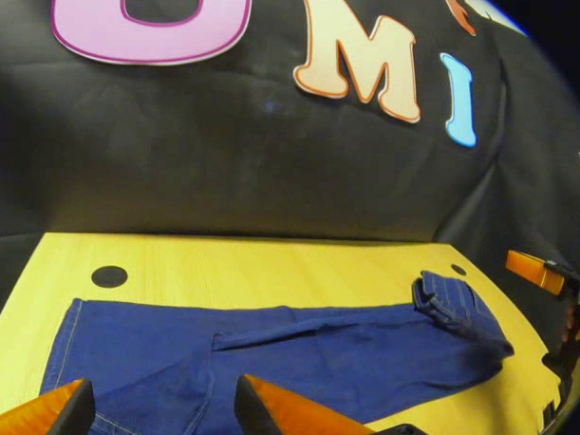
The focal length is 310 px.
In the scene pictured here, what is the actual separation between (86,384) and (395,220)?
30.04 inches

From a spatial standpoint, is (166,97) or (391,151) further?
(391,151)

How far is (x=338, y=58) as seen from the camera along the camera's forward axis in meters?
0.465

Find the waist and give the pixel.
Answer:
(456, 304)

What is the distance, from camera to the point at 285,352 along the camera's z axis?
32.8 centimetres

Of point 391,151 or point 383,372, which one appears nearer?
point 383,372

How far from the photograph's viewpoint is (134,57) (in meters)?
0.330

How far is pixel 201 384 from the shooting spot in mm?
250

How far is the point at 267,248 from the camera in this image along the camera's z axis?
0.581m

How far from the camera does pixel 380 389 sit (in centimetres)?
30.7

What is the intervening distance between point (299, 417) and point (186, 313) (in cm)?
28.6

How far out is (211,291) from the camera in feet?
1.351

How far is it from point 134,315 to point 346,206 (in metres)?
0.491

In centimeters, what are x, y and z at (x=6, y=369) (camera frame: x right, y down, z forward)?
(-27.0, 17.6, 16.6)

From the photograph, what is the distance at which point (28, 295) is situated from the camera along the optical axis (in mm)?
275

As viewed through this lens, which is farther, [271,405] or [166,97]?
[166,97]

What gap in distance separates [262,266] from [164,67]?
0.390 meters

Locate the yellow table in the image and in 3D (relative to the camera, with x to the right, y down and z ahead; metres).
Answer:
[261,266], at (-0.048, 0.095, 0.516)

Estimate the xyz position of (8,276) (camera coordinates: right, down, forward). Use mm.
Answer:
(-513, 115, 372)
